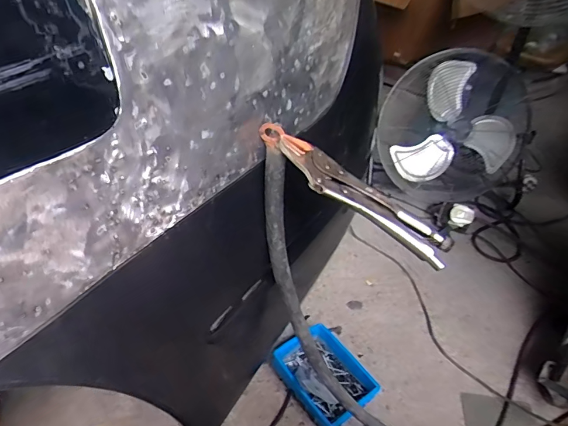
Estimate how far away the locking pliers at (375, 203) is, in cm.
43.0
